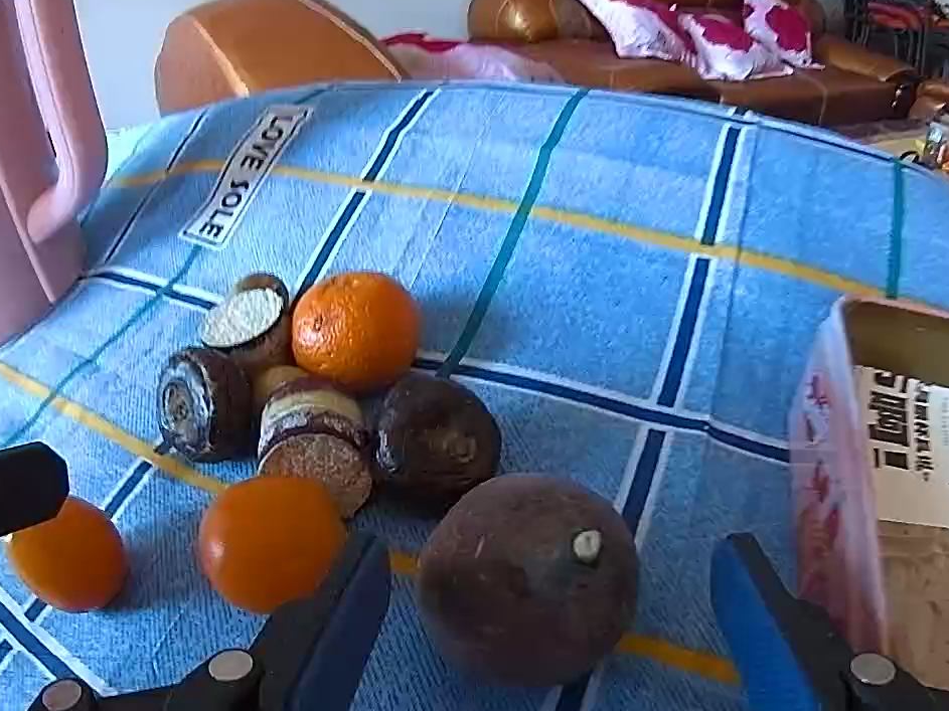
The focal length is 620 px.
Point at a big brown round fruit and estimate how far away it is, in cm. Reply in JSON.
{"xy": [530, 577], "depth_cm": 11.4}
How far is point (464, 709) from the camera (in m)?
0.13
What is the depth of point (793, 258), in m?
0.23
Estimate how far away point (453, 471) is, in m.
0.17
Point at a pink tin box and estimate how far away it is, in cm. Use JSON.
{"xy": [832, 495], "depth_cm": 13.9}
